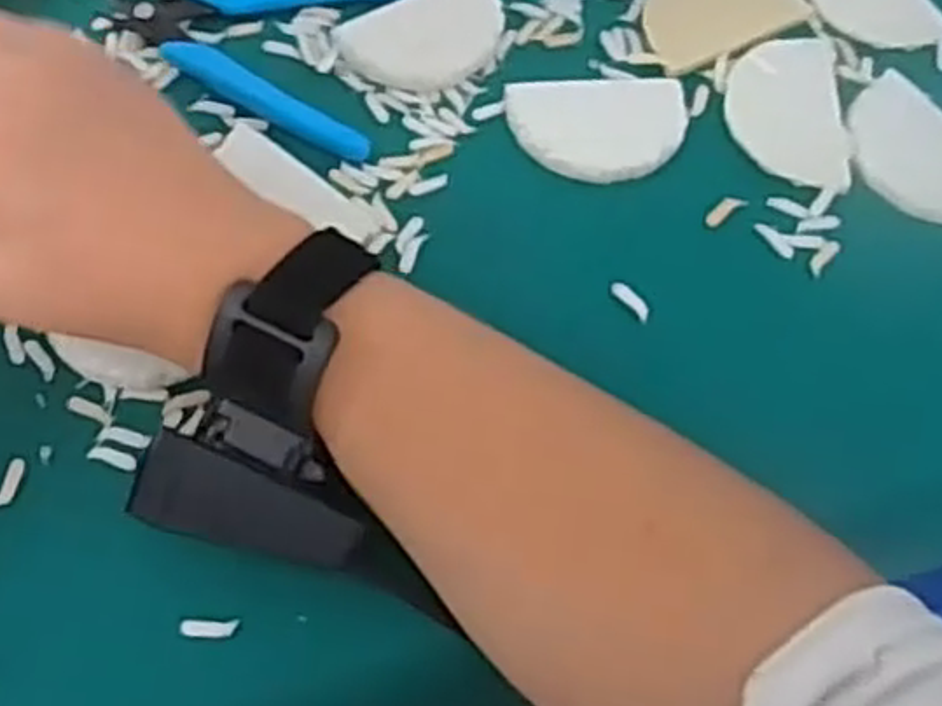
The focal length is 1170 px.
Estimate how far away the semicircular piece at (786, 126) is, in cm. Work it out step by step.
Opposite edges: (796, 38), (796, 187)
True size ≈ 5.8 cm
Apparent size = 187 − 38 = 149 px
Distance = focal length × true size ÷ apparent size = 1170 × 5.8 ÷ 149 = 45.5 cm
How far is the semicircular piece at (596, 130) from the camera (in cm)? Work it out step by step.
Opposite edges: (505, 121), (688, 109)
True size ≈ 7.0 cm
Apparent size = √((688 − 505)² + (121 − 109)²) = 183 px
Distance = focal length × true size ÷ apparent size = 1170 × 7.0 ÷ 183 = 44.8 cm
